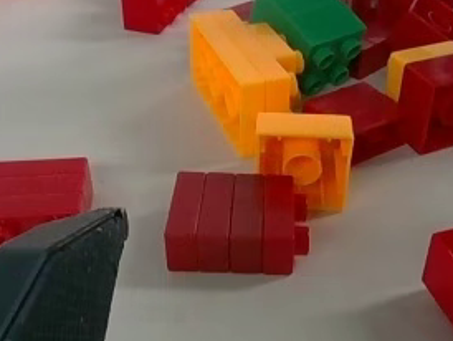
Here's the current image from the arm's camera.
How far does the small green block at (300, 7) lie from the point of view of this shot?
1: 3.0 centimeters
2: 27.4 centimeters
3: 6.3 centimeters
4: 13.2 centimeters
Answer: 2: 27.4 centimeters
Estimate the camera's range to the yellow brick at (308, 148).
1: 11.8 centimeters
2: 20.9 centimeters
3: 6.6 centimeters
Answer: 2: 20.9 centimeters
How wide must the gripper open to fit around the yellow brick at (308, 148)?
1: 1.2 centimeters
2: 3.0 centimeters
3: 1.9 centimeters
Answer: 2: 3.0 centimeters
